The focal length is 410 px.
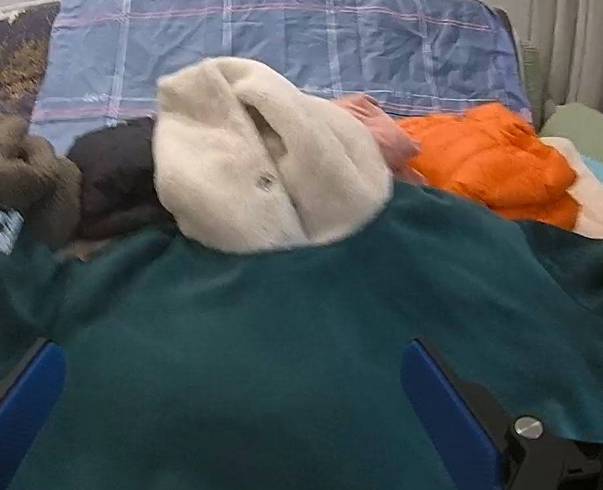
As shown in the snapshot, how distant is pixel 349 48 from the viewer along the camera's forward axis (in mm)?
1121

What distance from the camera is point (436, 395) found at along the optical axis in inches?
3.92

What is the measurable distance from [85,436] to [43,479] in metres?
0.04

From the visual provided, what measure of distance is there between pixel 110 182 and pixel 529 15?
70.63 inches

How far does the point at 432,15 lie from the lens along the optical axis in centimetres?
116.1

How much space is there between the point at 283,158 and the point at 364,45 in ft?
2.97

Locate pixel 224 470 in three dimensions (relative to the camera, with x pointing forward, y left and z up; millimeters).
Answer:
(230, 43, -144)

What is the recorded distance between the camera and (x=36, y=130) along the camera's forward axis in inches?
36.12

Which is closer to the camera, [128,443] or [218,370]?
[128,443]

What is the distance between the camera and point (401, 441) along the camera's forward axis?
0.857ft

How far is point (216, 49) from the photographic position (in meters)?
1.06

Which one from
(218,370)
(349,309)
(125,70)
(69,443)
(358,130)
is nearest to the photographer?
(69,443)

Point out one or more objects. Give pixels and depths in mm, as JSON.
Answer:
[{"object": "orange puffer jacket", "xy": [490, 160], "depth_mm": 485}, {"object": "cream fleece garment", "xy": [264, 160], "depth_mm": 415}, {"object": "blue checked sheet", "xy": [284, 45], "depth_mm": 1091}, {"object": "large dark green fleece sweatshirt", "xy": [264, 368], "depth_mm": 304}]

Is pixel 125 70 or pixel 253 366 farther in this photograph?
pixel 125 70

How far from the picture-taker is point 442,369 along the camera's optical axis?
0.332 ft

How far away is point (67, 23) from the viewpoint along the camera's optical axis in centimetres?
97.9

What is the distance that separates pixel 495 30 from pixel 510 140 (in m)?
0.96

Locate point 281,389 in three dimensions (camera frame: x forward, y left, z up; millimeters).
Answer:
(290, 12, -106)
